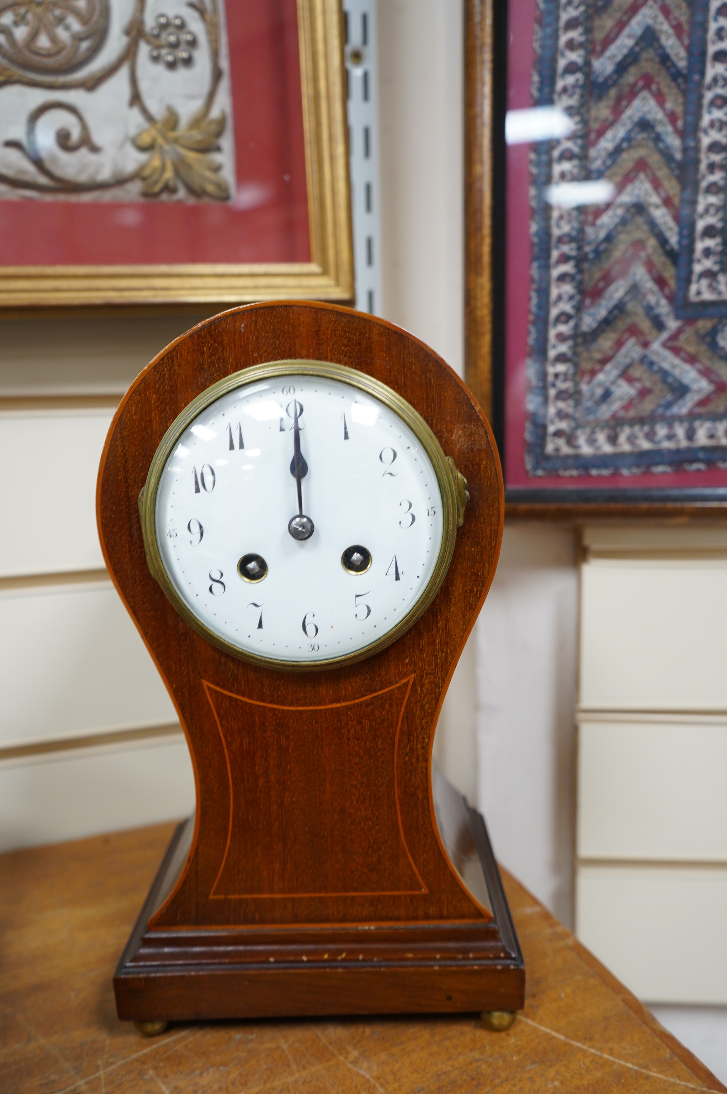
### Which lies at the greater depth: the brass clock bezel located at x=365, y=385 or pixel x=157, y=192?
Pixel x=157, y=192.

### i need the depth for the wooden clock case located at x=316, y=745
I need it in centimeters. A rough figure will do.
35 centimeters.

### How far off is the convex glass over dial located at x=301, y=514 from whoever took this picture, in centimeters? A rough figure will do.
33 centimeters.

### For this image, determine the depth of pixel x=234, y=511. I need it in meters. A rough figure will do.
0.33 meters.

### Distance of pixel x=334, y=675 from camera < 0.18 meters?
No.

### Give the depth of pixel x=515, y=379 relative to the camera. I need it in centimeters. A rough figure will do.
48 centimeters.

